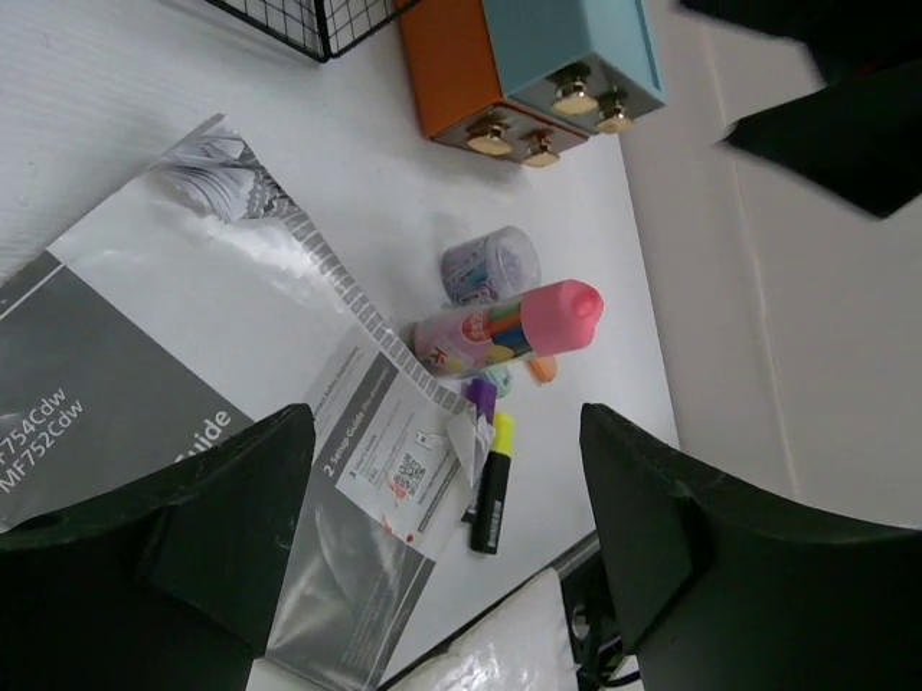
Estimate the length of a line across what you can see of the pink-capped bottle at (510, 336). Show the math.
Physical size: about 3.6 cm
Opposite edges: (501, 301), (516, 358)
Size in the image = sqrt((516 - 501)^2 + (358 - 301)^2) = 59 px
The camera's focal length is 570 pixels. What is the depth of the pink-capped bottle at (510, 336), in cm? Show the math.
Distance from the camera = focal length * physical size / size in the image = 570 * 3.6 / 59 = 34.8 cm
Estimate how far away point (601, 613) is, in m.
0.518
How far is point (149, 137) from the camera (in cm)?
27.2
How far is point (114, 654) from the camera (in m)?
0.069
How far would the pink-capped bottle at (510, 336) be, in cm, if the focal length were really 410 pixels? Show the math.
Distance from the camera = focal length * physical size / size in the image = 410 * 3.6 / 59 = 25.0 cm
